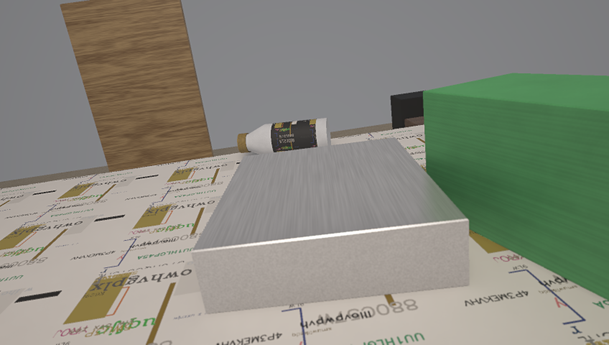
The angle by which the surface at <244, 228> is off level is 0°.
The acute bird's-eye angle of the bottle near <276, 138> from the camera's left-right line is 8°.
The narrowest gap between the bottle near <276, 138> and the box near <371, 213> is 11.9 cm.
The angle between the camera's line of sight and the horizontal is 18°.
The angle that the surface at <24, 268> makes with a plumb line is 90°.
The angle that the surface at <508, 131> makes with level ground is 90°.
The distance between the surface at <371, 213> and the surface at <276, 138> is 33.4 cm.
